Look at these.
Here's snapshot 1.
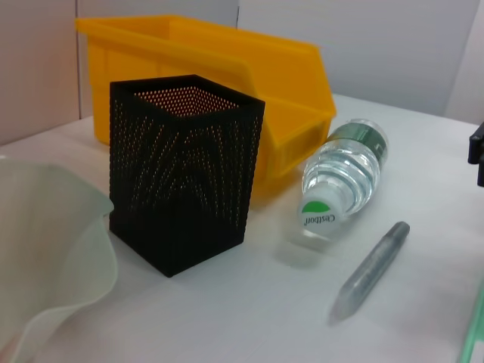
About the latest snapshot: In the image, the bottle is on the right.
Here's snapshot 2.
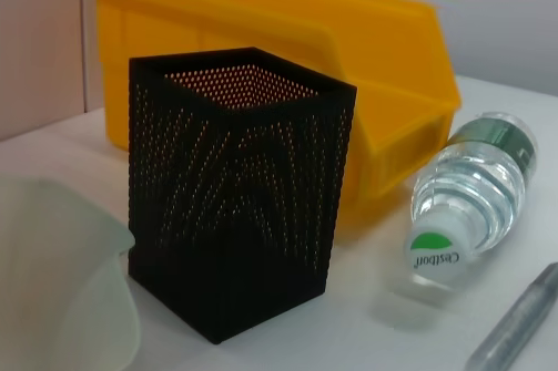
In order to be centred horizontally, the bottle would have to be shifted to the left.
